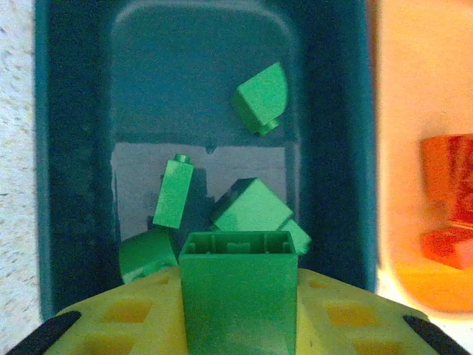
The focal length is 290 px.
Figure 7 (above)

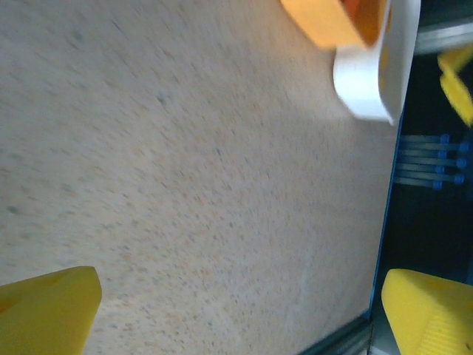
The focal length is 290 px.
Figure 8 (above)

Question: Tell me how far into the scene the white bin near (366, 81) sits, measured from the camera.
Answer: approx. 36.3cm

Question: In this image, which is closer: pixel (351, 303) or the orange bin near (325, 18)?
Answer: the orange bin near (325, 18)

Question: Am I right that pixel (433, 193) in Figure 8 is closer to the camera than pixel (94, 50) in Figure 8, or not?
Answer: no

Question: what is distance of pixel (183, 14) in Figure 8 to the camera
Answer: approx. 21.9cm

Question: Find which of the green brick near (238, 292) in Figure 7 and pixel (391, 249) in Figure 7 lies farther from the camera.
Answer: pixel (391, 249) in Figure 7

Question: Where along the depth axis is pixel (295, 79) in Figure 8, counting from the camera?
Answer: approx. 34.2cm

